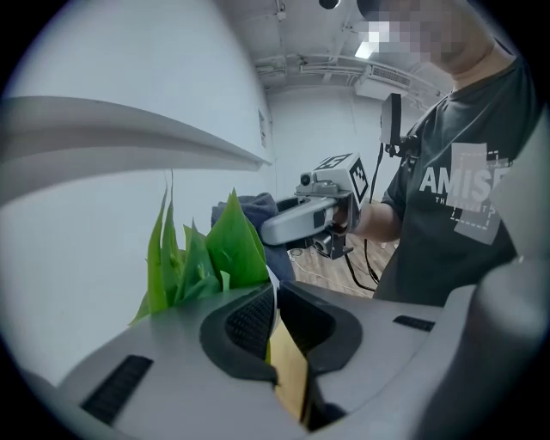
What's the depth of the leaves near (215, 253) in this frame? Answer in inches. Use a full sentence. Seen from the camera, the leaves near (215, 253) lie at a depth of 4.1 inches.
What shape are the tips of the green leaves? The tips of the green leaves are pointed.
Let me know the depth of pixel (235, 141). Answer in inches. Tell me briefly. The range from the camera to pixel (235, 141) is 33.2 inches.
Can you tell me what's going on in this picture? A fisheye view past a gripper's dark jaws shows pointed green leaves beside a white wall, with a person in a dark T-shirt holding a grey and white device on the right.
camera to pixel (186, 137) distance pls
Answer in inches. Use a full sentence. From the look of it, pixel (186, 137) is 20.4 inches from the camera.
Based on this photo, what's the distance between the leaves near (215, 253) and pixel (345, 148)? Answer in inches. Use a full sentence. distance from the leaves near (215, 253) to pixel (345, 148) is roughly 110.9 inches
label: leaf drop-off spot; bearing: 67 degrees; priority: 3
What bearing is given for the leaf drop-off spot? The bearing given for the leaf drop-off spot is 67 degrees.
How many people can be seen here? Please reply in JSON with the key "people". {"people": 1}
